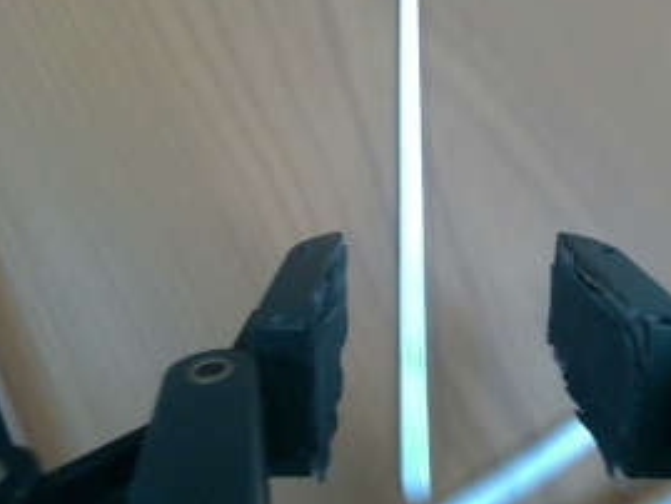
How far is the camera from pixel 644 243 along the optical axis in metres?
0.151

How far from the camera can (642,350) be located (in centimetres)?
6.7

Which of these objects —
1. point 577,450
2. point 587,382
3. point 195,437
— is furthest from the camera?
point 577,450

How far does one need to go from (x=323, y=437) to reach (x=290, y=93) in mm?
122

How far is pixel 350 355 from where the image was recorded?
0.507 ft

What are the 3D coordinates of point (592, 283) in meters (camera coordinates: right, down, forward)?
(0.040, 0.005, 0.081)

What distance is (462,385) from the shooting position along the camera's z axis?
0.149 metres

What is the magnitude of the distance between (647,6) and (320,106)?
0.372ft

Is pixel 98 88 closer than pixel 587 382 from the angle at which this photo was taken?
No

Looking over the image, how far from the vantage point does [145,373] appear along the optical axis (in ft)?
0.527

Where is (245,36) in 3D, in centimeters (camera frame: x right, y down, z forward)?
(-2.8, -7.0, 17.8)

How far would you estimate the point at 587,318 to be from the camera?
0.081 metres

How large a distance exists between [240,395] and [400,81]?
129mm

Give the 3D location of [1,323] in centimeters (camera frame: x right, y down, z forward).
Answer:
(-9.4, 2.0, 16.6)

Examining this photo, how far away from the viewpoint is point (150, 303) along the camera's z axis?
0.164m

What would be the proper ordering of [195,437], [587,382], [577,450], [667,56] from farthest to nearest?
[667,56] > [577,450] > [587,382] > [195,437]

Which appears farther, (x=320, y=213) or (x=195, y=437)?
(x=320, y=213)

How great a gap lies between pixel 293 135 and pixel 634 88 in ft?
0.359

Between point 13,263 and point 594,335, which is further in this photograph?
point 13,263

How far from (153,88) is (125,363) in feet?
0.277

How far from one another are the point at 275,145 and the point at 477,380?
9.2cm

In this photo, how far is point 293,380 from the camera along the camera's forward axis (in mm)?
74

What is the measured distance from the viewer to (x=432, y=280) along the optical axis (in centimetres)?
15.6
